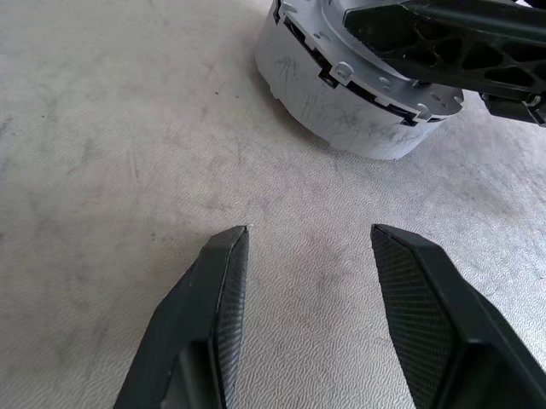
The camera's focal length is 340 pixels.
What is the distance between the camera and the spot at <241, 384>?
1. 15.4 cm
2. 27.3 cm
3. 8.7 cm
3
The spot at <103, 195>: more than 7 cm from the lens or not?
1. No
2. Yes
2
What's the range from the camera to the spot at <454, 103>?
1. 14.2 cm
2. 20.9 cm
1
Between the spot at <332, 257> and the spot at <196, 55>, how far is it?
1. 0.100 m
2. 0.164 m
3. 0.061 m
1
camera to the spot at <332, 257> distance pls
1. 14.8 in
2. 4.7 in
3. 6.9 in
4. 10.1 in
2
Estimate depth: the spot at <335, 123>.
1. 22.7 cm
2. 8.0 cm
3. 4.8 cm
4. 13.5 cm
4
